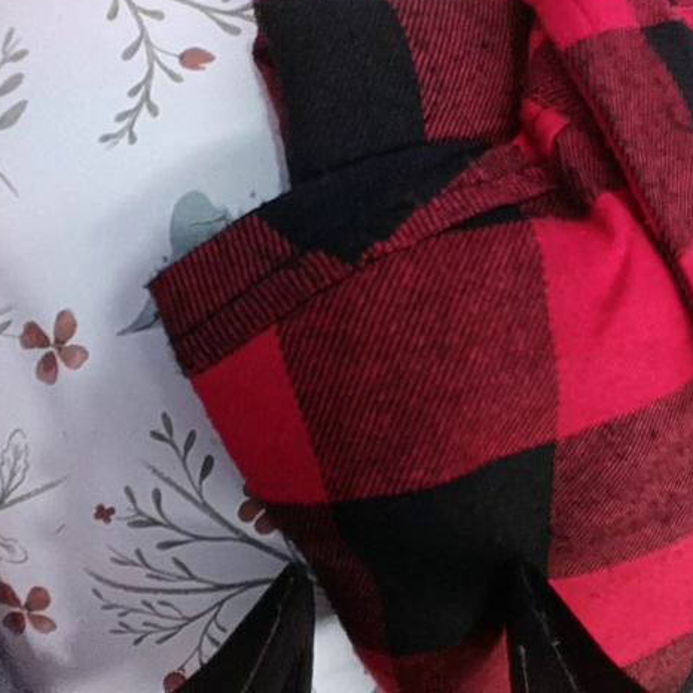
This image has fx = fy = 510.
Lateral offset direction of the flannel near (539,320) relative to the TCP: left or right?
Right.
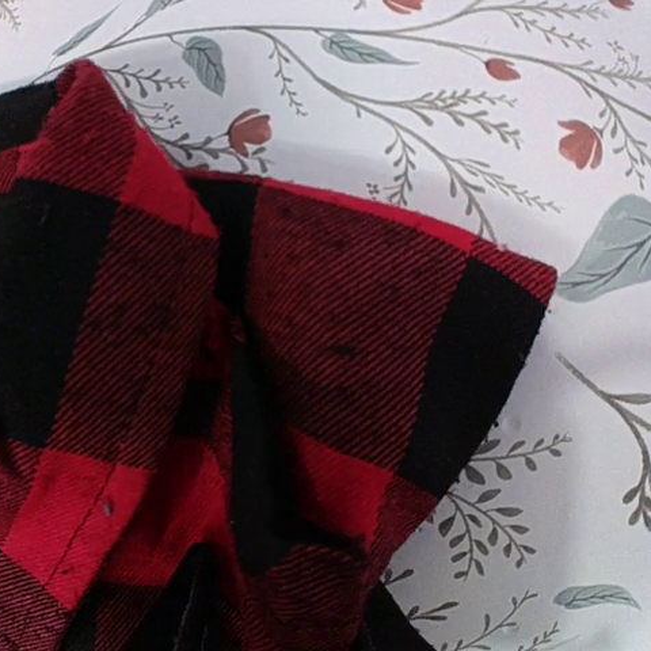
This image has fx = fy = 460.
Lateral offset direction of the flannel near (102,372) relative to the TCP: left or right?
Left.
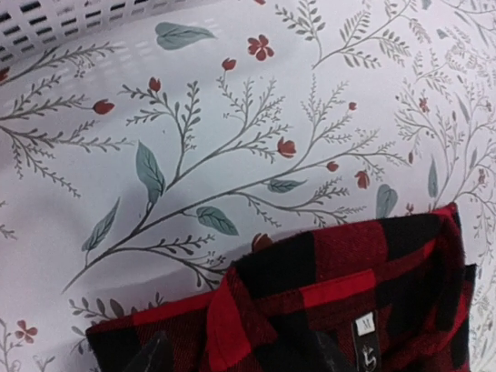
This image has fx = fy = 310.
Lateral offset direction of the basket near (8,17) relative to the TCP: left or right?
Left.
